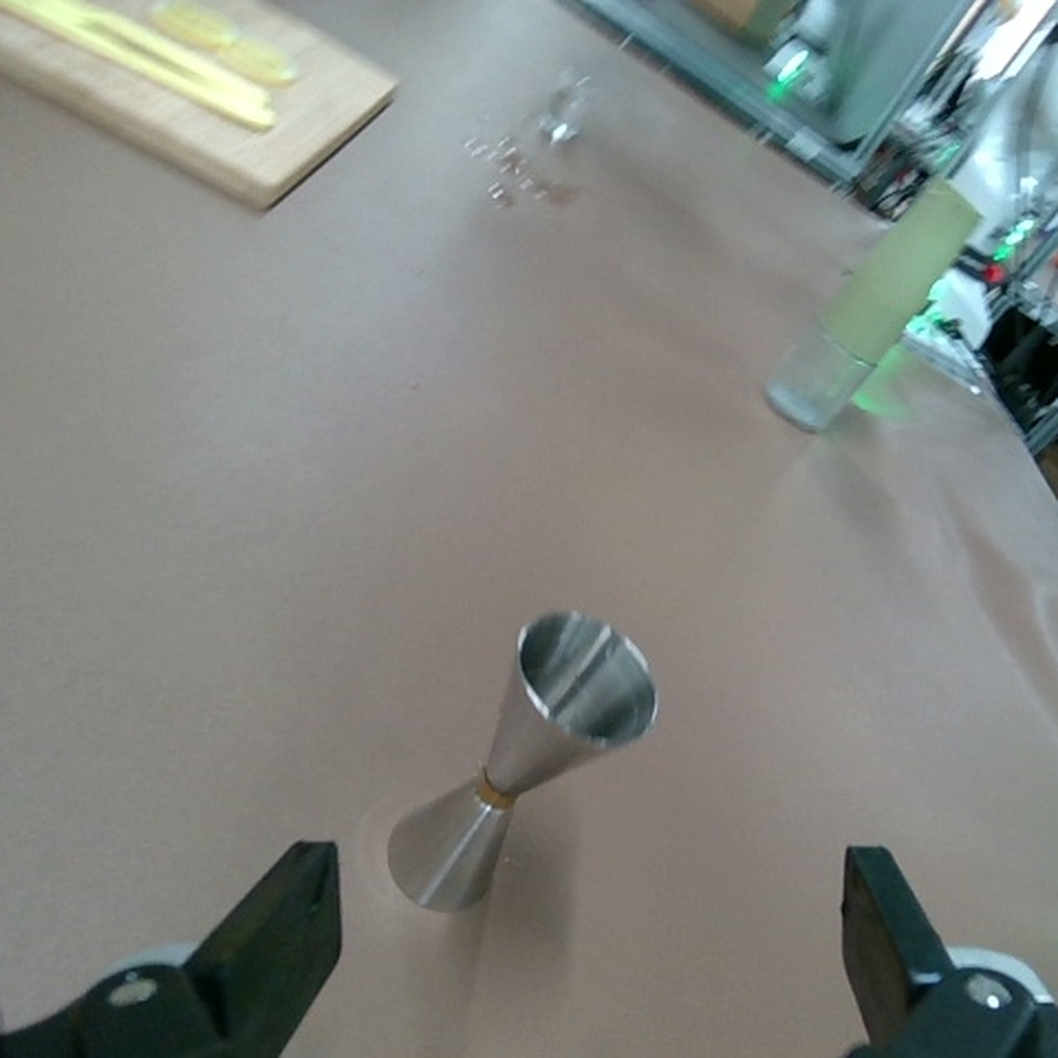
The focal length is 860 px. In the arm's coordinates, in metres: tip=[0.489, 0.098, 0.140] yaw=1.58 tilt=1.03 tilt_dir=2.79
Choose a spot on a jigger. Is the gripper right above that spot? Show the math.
Jigger: pixel (527, 757)
Where the gripper would land: below the image
Offset right in the image ≈ 0.010 m
Offset up in the image ≈ 0.066 m
Image right, in the arm's axes = (cos(yaw), sin(yaw)) = (cos(1.58), sin(1.58)) = (-0.009, 1.000)
Image up, in the arm's axes = (-sin(yaw), cos(yaw)) = (-1.000, -0.009)
Move = offset right × image right + offset up × image up = 0.010 × (-0.009, 1.000) + 0.066 × (-1.000, -0.009) = (-0.066, 0.009) m
Target = tip + move = (0.489, 0.098) + (-0.066, 0.009) = (0.423, 0.107) m
Distance to move = √((-0.066)² + 0.009²) = 0.067 m
Lined up (within 0.02 m)? 0.067 ≥ 0.02, so no
